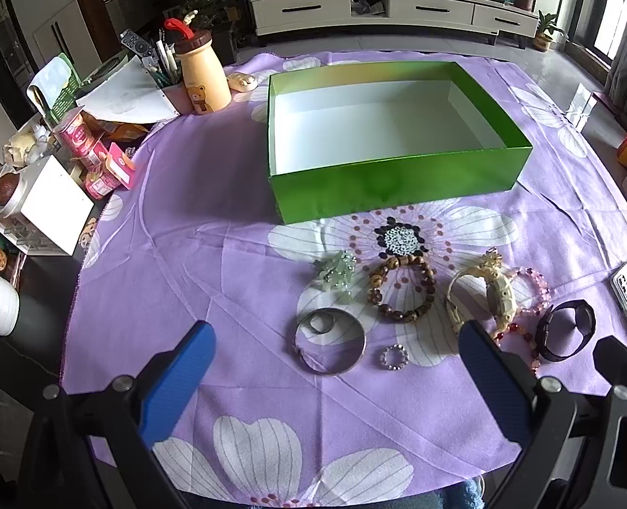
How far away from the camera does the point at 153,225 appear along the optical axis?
33.2 centimetres

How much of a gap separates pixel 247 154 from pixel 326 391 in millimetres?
302

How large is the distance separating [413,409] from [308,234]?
19.4cm

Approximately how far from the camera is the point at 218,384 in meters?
0.233

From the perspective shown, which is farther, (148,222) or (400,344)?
(148,222)

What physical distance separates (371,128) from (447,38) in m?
1.910

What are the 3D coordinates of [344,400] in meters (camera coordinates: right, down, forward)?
(0.023, 0.119, 0.218)

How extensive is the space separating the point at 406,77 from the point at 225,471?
0.516 metres

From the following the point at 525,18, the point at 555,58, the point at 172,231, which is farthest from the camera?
the point at 555,58

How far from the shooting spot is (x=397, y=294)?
25.8 centimetres

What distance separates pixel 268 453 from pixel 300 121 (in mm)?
401

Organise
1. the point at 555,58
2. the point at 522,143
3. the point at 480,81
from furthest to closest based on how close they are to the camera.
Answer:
the point at 555,58 > the point at 480,81 > the point at 522,143

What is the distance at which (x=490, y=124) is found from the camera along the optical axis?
0.981 feet

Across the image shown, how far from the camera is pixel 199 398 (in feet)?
0.746

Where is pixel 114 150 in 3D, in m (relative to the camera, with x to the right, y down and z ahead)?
(-0.306, -0.150, 0.351)

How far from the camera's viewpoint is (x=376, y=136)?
36.0 centimetres

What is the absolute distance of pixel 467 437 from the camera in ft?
0.600

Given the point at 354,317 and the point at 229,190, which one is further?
the point at 229,190

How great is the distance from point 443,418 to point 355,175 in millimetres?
223

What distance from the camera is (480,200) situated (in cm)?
29.4

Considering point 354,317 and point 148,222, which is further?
point 148,222

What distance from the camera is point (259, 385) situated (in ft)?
0.758

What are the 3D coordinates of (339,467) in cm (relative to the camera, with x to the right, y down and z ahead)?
(1.6, 16.8, 18.7)
